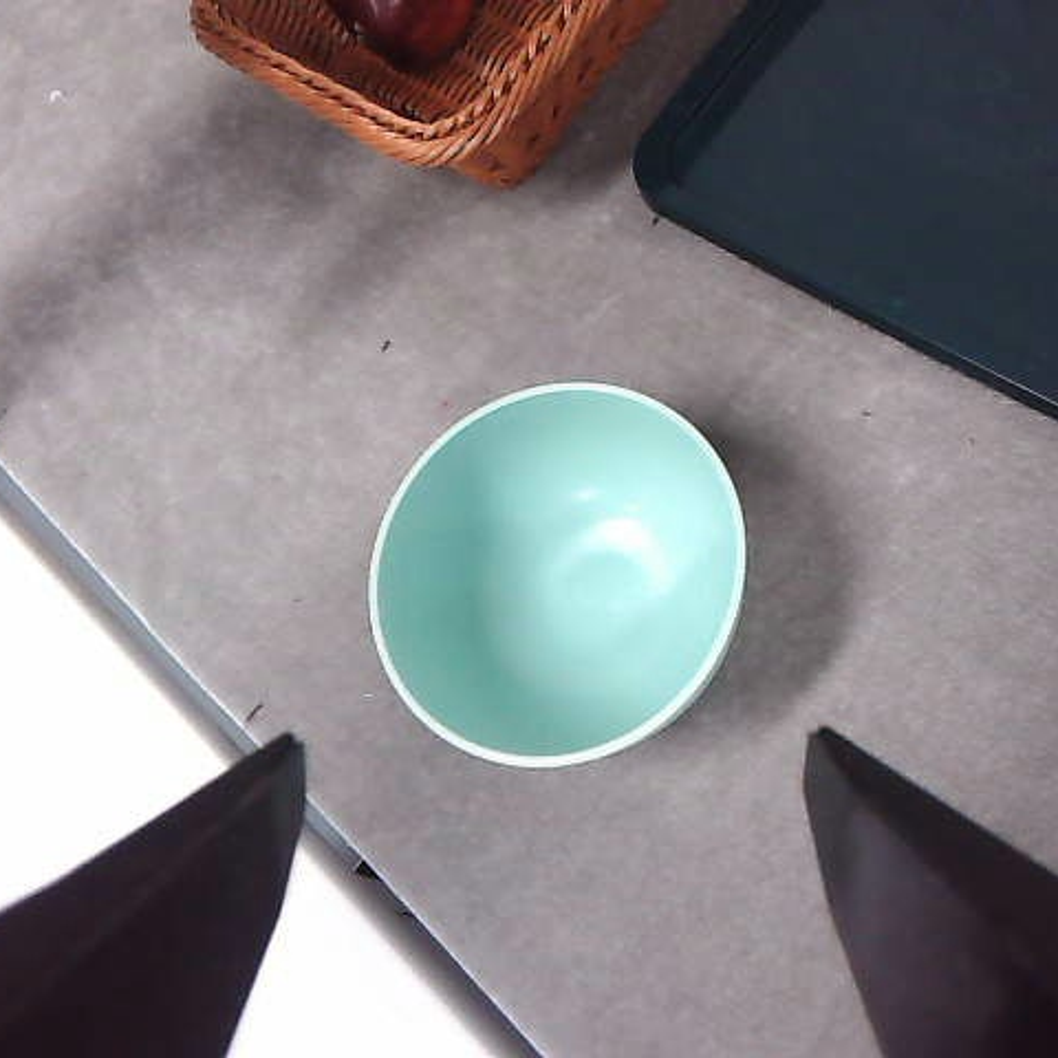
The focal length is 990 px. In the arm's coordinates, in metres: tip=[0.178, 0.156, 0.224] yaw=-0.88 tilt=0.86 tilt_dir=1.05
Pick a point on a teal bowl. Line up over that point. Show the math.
Teal bowl: at (558, 569)
Spot straight below the gripper: (804, 888)
Offset right in the image ≈ -0.074 m
Offset up in the image ≈ 0.105 m
Image right, in the arm's axes = (cos(yaw), sin(yaw)) = (cos(-0.88), sin(-0.88)) = (0.637, -0.771)
Image up, in the arm's axes = (-sin(yaw), cos(yaw)) = (0.771, 0.637)
Move = offset right × image right + offset up × image up = -0.074 × (0.637, -0.771) + 0.105 × (0.771, 0.637) = (0.034, 0.124) m
New position = tip + move = (0.178, 0.156) + (0.034, 0.124) = (0.212, 0.280) m
Distance to move = √(0.034² + 0.124²) = 0.129 m
Lined up before the move (within 0.02 m)? 0.129 ≥ 0.02, so no
